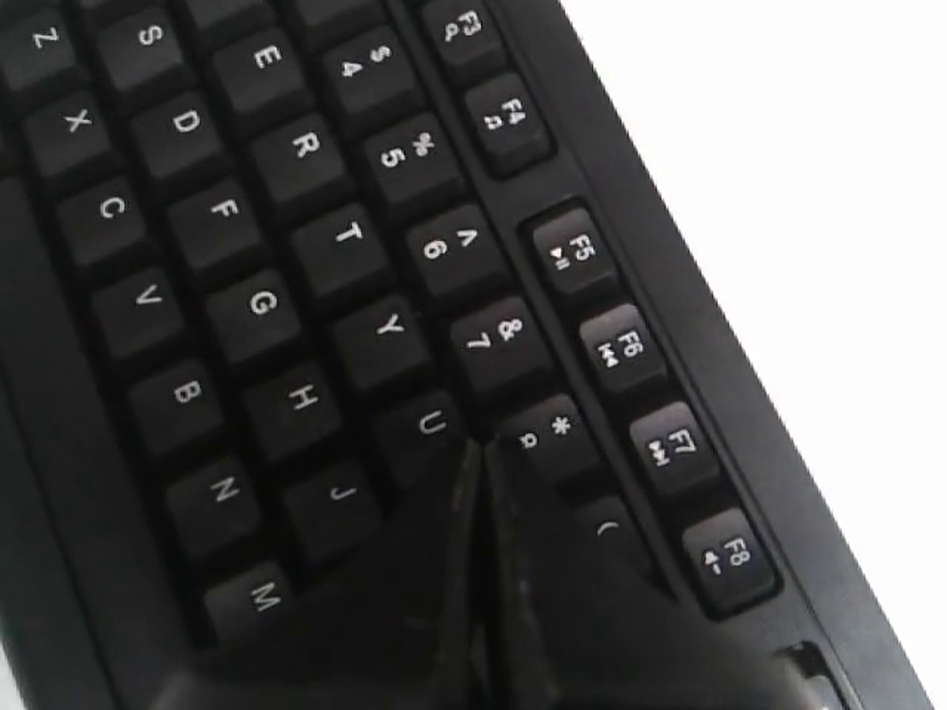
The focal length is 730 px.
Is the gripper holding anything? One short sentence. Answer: The gripper isn't holding anything; its closed fingers are over the keyboard.
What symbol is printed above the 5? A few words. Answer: A percent sign (%)
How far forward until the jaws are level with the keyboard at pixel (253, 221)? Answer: 3 cm
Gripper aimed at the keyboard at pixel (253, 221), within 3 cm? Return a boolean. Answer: false
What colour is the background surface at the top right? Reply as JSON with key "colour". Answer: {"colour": "white"}
